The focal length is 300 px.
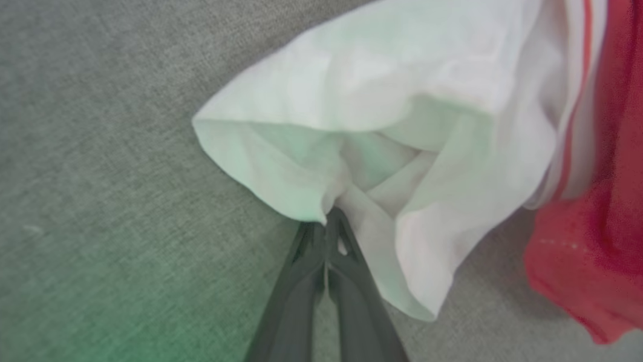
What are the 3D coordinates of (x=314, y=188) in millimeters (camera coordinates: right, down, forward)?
(-2, 2, 87)

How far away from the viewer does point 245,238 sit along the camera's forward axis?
85 mm

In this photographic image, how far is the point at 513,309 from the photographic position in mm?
112

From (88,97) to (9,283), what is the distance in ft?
0.165

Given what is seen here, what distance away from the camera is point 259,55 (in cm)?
8.8

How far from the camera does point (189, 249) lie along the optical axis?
0.268 feet

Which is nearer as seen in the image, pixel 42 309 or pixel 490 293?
pixel 42 309

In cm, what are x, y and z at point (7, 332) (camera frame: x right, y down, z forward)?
(-7.8, 3.8, 7.2)

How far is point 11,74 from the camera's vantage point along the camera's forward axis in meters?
0.074

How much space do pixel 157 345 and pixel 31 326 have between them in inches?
1.20

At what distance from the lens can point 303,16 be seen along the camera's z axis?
9.2cm

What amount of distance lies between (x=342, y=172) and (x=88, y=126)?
0.230 feet

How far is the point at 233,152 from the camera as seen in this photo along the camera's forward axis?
3.28 inches

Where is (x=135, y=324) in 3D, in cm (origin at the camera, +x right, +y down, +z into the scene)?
(-4.8, 3.7, 7.9)

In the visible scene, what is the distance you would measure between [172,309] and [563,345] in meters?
0.153

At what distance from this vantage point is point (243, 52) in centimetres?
8.7

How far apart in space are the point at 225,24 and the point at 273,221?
0.061 metres

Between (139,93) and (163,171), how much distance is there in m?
0.023

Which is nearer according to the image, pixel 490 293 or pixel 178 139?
pixel 178 139

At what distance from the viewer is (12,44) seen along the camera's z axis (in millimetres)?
75
